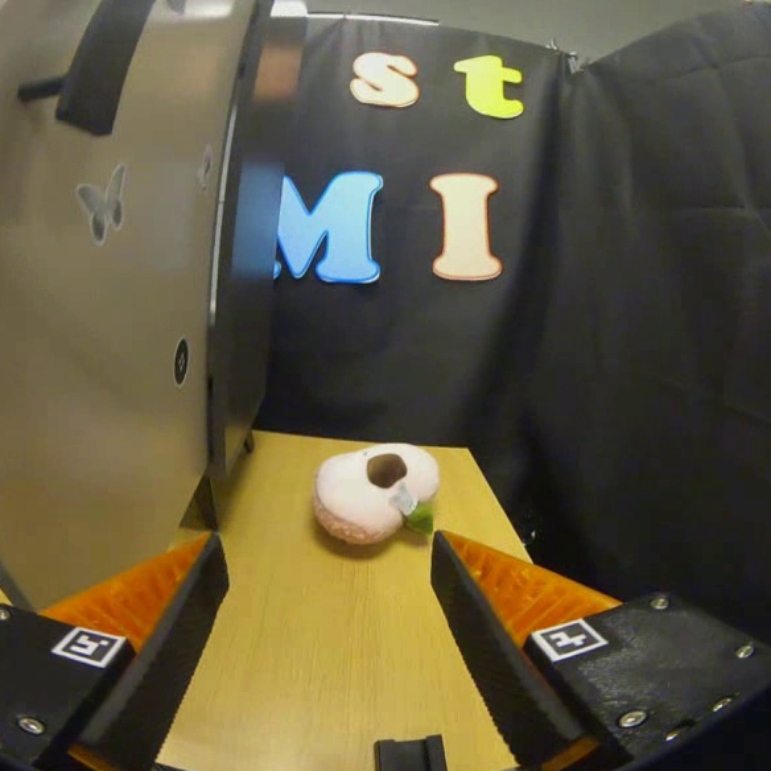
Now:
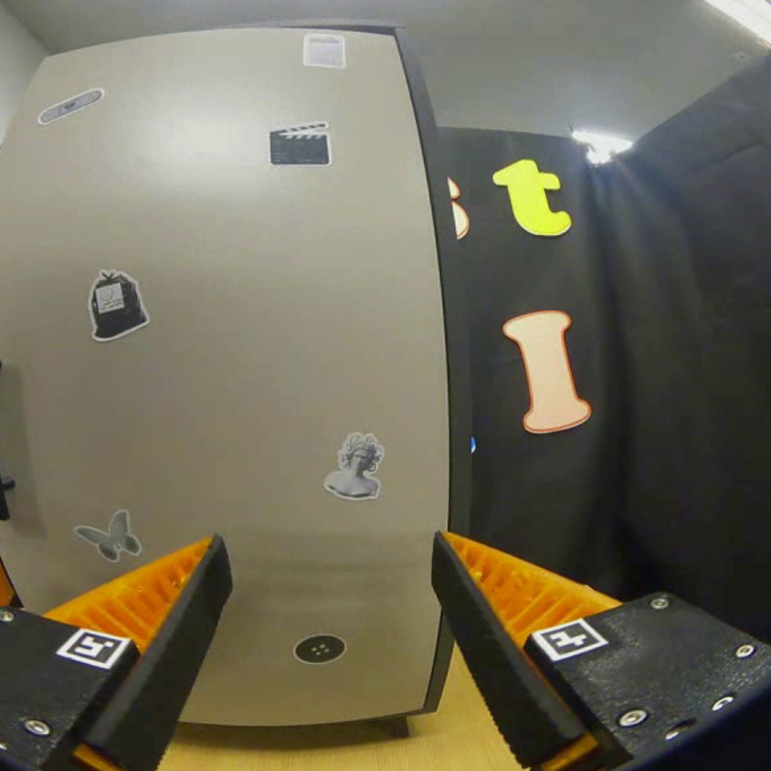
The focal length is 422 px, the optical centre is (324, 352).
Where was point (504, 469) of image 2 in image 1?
[406, 307]
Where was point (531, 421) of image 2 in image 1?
[440, 266]
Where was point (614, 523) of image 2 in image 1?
[514, 393]
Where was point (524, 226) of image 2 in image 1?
[474, 106]
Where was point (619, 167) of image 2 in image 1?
[586, 74]
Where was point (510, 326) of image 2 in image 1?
[436, 181]
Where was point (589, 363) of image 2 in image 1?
[508, 228]
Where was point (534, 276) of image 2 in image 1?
[471, 146]
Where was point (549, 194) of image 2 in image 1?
[508, 85]
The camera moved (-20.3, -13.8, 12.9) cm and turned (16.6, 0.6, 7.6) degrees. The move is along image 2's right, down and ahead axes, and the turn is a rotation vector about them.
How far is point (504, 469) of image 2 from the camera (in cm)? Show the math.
In image 1: (406, 307)
Lens distortion: too large to triangulate
Estimated depth ≈ 78.5 cm
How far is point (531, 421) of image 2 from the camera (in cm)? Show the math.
In image 1: (440, 266)
Lens distortion: too large to triangulate
Estimated depth ≈ 80.5 cm
